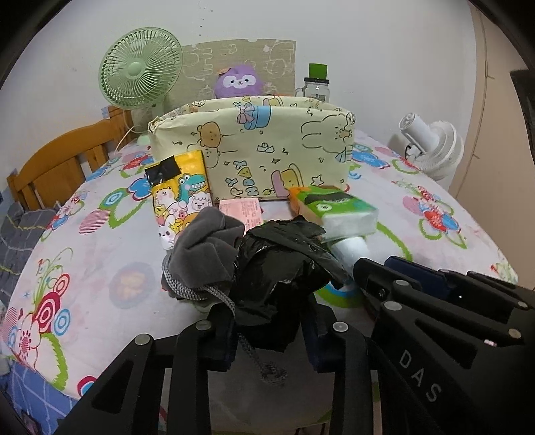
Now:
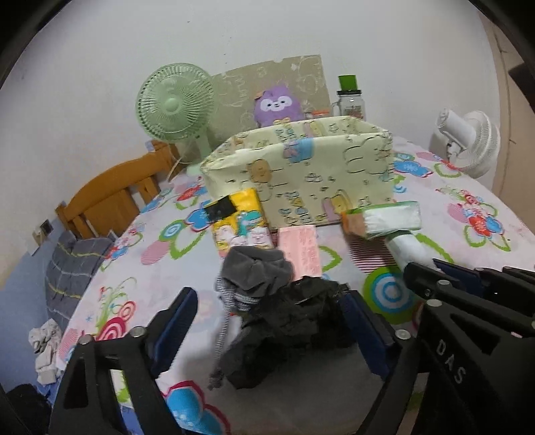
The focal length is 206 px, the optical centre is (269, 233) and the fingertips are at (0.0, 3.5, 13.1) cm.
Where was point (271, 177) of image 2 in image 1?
[221, 143]
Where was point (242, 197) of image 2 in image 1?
[187, 160]
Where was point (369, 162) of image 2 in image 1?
[327, 139]
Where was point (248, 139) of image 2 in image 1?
[204, 107]
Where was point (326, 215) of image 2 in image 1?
[274, 190]
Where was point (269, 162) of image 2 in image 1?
[221, 125]
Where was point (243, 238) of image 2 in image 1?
[183, 204]
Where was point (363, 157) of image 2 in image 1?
[322, 133]
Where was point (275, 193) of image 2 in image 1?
[223, 160]
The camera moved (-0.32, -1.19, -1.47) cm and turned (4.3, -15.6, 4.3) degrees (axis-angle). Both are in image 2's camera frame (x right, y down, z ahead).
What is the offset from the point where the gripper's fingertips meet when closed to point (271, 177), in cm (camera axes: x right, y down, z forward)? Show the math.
In image 1: (221, 143)
Lens distortion: too large to triangulate
Depth by eye ≈ 19.0 cm
Right of the camera = (x - centre x) × depth / focal length = (271 - 269) × 19.0 / 206 = 0.2 cm
Down from the camera = (y - centre y) × depth / focal length = (177 - 233) × 19.0 / 206 = -5.2 cm
Offset = (right, down, depth) - fingertips = (0.2, -5.2, 19.0) - (0.0, 3.5, 13.1) = (0.2, -8.7, 5.9) cm
Between the fingers? no
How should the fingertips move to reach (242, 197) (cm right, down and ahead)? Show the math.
In image 1: (187, 160)
Lens distortion: too large to triangulate
Depth by eye ≈ 17.8 cm
Right of the camera = (x - centre x) × depth / focal length = (242 - 269) × 17.8 / 206 = -2.3 cm
Down from the camera = (y - centre y) × depth / focal length = (197 - 233) × 17.8 / 206 = -3.1 cm
Offset = (right, down, depth) - fingertips = (-2.3, -3.1, 17.8) - (0.0, 3.5, 13.1) = (-2.3, -6.6, 4.7) cm
Between the fingers? no
